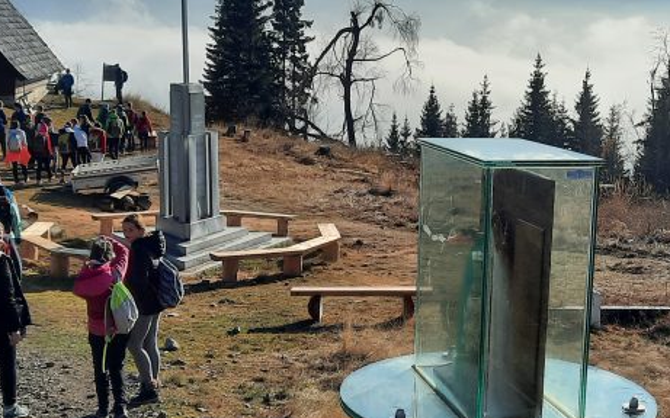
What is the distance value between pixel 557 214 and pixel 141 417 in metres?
5.85

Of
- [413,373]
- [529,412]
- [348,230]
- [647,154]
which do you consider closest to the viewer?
[529,412]

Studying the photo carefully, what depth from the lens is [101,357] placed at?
8.34 metres

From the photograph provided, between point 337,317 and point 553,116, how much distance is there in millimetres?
54896

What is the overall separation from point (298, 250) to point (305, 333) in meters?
3.32

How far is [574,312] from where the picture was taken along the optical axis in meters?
3.83

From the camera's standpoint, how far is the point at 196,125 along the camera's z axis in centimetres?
1563

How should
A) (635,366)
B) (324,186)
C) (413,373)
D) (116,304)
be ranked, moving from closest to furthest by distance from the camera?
(413,373), (116,304), (635,366), (324,186)

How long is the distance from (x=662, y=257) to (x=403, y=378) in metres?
14.1

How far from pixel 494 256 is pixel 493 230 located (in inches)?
4.1

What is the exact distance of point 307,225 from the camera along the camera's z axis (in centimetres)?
1970

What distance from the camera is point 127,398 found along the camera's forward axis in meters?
8.94

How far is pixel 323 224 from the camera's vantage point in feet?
63.0

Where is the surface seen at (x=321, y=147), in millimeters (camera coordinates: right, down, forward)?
(-436, -2155, 33382)

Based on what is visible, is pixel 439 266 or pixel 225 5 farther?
pixel 225 5

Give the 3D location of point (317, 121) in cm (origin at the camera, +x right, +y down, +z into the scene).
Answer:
(-93, -484, 5255)

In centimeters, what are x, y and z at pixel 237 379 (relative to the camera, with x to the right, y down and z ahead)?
(-102, 181, 990)

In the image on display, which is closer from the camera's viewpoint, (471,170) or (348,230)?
(471,170)

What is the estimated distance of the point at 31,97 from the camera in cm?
3406

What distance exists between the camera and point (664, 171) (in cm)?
6042

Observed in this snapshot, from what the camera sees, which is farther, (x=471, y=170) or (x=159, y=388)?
(x=159, y=388)

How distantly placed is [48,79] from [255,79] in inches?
474

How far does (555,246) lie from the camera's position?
3596mm
